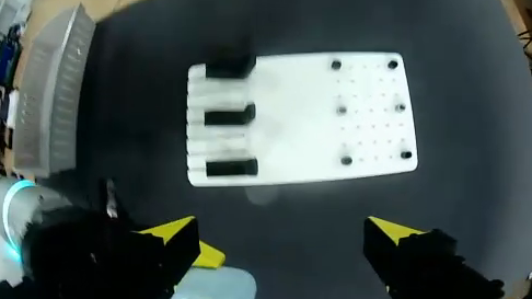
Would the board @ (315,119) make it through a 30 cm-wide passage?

yes

